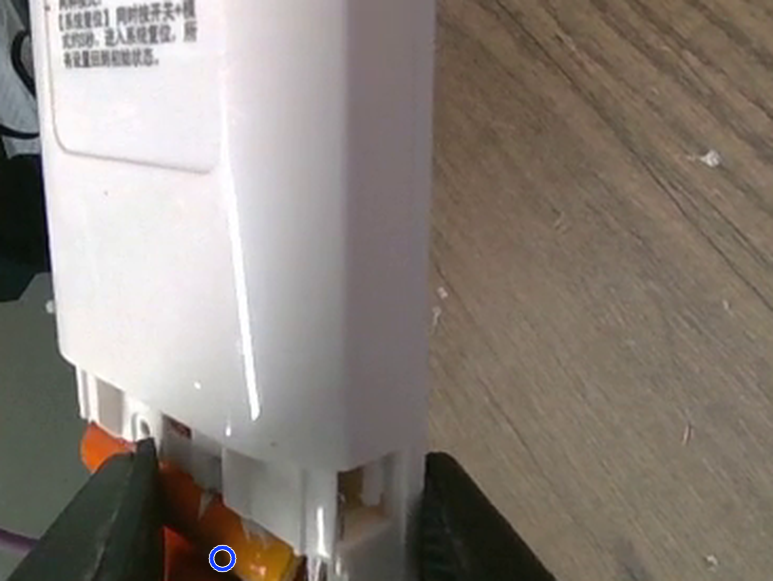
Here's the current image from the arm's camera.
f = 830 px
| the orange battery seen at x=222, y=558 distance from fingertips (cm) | 1.6 |
